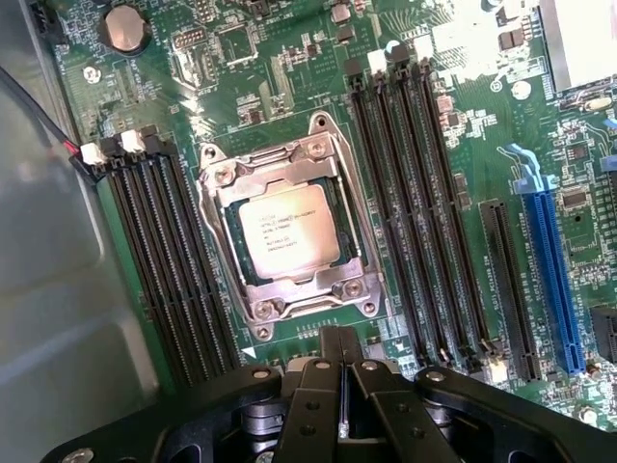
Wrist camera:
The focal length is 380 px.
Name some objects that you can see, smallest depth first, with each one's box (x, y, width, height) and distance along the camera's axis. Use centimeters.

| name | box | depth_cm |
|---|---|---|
| silver metal heatsink | [539, 0, 78, 92] | 16.4 |
| black cable | [0, 66, 79, 88] | 16.6 |
| black PCIe slot | [412, 63, 83, 290] | 16.8 |
| blue PCIe slot | [523, 191, 62, 183] | 17.2 |
| black RAM slot | [481, 201, 61, 180] | 17.4 |
| black PCIe slot | [395, 66, 85, 305] | 17.8 |
| black PCIe slot | [375, 75, 78, 290] | 18.0 |
| green computer motherboard | [47, 0, 570, 430] | 18.2 |
| silver CPU processor | [198, 111, 187, 230] | 18.3 |
| black PCIe slot | [348, 69, 81, 298] | 18.4 |
| black RAM slot | [94, 133, 145, 254] | 19.2 |
| black PCIe slot | [109, 172, 82, 212] | 19.8 |

